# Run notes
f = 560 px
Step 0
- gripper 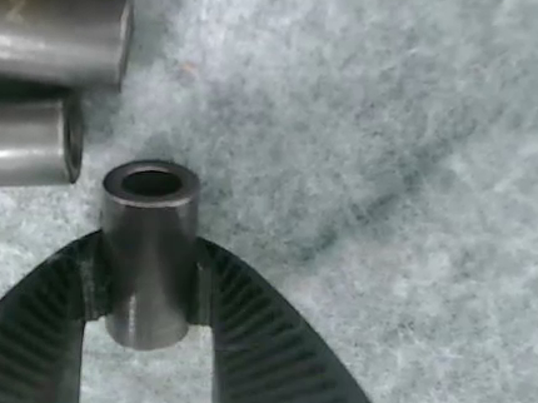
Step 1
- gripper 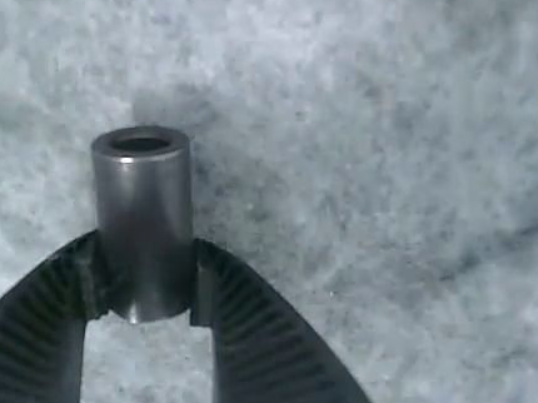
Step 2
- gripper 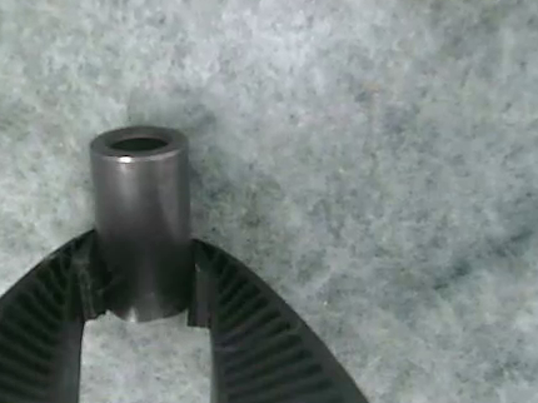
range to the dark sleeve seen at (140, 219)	10.3 centimeters.
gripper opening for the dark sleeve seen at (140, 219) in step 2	1.8 centimeters.
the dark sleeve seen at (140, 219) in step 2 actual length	3.8 centimeters.
